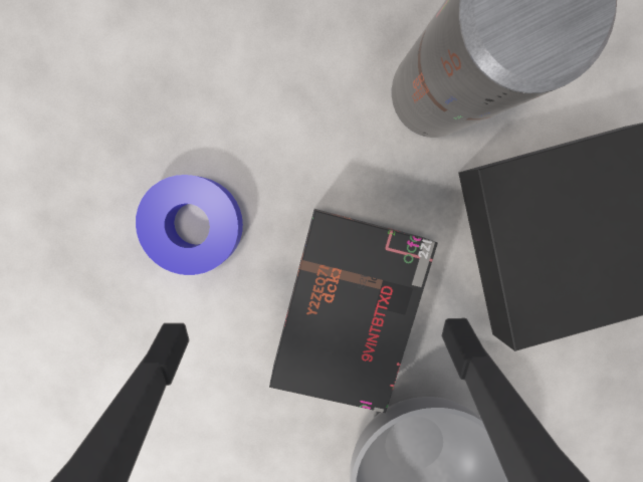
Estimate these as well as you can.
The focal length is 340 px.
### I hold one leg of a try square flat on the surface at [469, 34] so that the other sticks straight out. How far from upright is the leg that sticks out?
46°

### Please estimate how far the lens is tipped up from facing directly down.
8°

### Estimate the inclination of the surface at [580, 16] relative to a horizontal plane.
0°

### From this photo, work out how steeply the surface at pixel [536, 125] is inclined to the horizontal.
0°

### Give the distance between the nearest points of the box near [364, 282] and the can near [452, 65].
2.9 in

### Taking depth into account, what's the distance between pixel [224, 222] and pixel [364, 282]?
4.2 in

